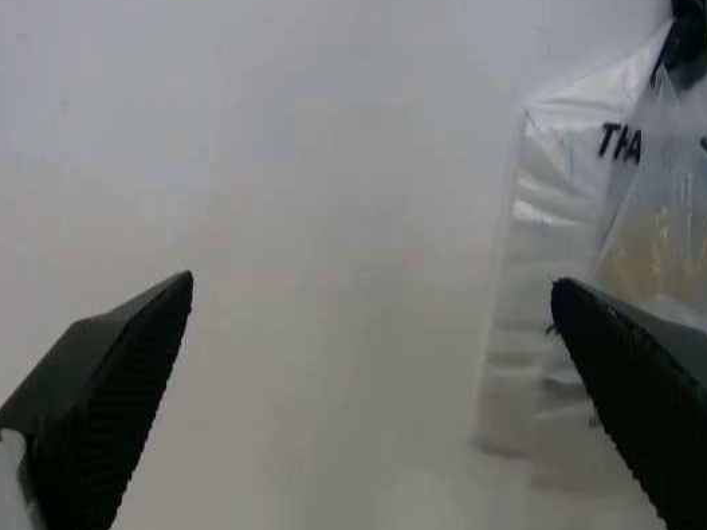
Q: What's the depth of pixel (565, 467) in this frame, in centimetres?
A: Somewhere near 50.1 centimetres.
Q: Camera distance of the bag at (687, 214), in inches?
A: I'd say 17.7 inches.
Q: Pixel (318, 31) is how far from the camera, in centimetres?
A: The depth is 42.5 centimetres.
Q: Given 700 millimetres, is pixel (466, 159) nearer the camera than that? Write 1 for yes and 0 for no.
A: 1
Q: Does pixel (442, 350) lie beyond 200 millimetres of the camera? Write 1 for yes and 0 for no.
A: 1
